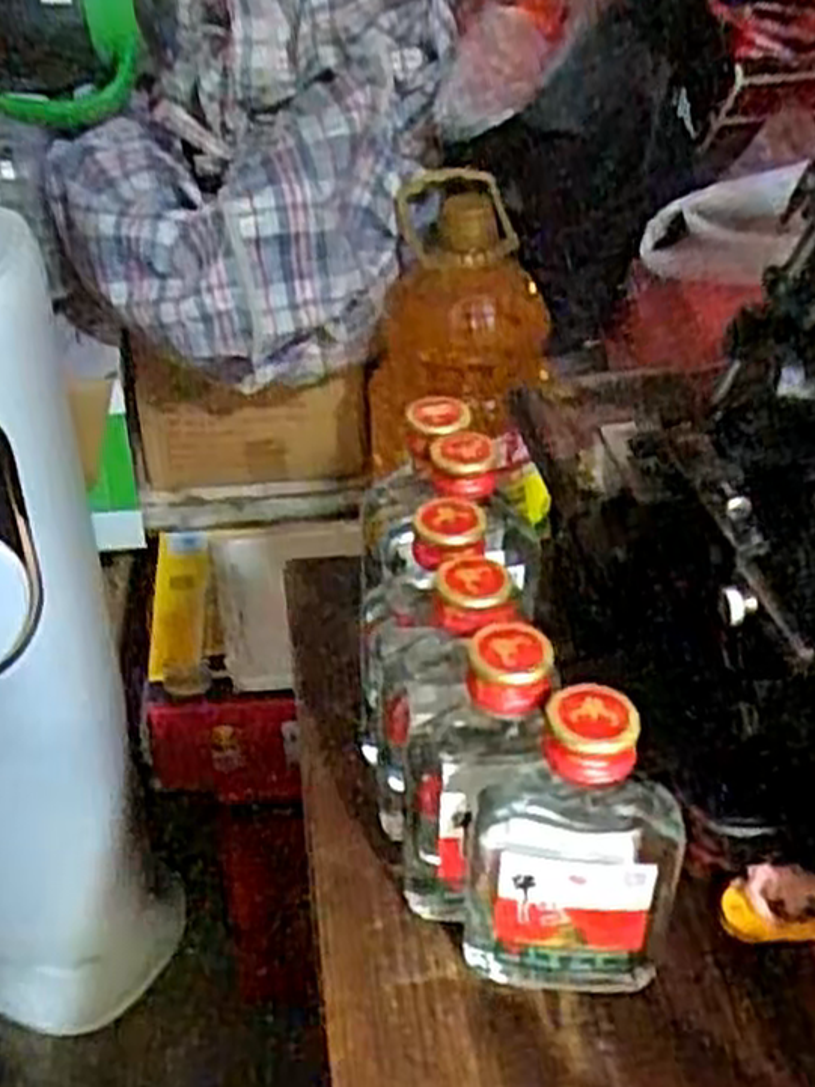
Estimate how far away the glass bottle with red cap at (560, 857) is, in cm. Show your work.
Endpoints: (576, 683), (576, 992)
Real size: about 10.4 cm
Size in the image = 992 - 683 = 309 px
Focal length: about 1180 px
Distance from the camera = focal length * real size / size in the image = 1180 * 10.4 / 309 = 39.7 cm
